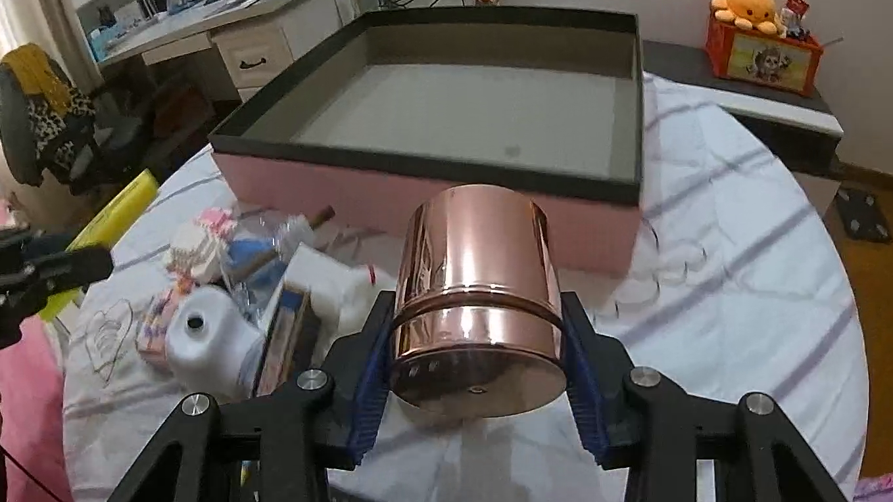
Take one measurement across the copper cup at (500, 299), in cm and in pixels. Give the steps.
True span ≈ 4.0 cm
Endpoints: (396, 306), (560, 296)
Span in the image = √((560 − 396)² + (306 − 296)²) = 164 px
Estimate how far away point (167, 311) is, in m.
0.177
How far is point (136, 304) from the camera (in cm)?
20.8
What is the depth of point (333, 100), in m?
0.365
